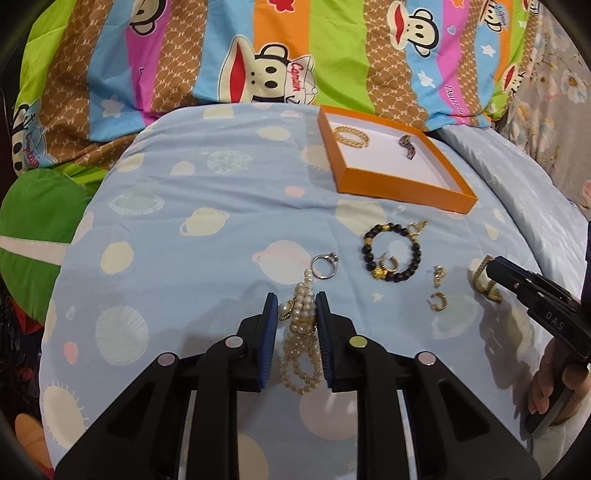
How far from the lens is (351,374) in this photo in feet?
0.202

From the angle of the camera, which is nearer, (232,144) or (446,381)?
(446,381)

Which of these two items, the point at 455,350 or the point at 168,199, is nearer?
the point at 455,350

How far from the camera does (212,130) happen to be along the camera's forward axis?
28.2 centimetres

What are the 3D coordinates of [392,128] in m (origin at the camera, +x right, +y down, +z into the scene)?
(0.182, -0.210, 0.364)

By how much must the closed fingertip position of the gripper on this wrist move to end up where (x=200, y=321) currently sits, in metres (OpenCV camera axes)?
(-0.064, 0.020, 0.007)

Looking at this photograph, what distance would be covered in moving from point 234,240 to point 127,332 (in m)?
0.114

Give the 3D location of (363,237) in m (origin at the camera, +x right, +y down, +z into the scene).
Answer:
(0.063, -0.002, 0.202)

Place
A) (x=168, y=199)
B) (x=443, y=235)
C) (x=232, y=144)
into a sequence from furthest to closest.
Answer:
(x=232, y=144), (x=443, y=235), (x=168, y=199)

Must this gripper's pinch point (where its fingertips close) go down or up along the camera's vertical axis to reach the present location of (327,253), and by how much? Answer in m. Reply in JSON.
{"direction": "up", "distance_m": 0.023}

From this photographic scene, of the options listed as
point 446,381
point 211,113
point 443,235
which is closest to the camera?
point 446,381

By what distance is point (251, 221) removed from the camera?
19.6cm

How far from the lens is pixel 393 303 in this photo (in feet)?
0.540

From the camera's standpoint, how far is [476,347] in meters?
0.142

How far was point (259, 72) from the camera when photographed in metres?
0.365

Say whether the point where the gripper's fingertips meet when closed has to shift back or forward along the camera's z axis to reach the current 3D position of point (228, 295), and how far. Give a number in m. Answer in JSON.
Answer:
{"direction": "forward", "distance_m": 0.022}

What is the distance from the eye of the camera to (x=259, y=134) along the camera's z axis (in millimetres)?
289

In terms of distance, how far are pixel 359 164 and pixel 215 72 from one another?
0.372 meters

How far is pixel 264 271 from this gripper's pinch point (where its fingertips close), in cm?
4.6

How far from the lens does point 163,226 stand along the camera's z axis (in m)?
0.178

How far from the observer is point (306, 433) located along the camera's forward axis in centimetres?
10.2

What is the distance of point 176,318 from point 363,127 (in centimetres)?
40.1

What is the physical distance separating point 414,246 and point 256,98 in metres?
0.415

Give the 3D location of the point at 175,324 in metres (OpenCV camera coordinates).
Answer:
(-0.082, 0.058, 0.133)

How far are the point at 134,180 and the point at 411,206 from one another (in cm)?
32.1

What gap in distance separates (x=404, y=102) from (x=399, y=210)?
0.396 m
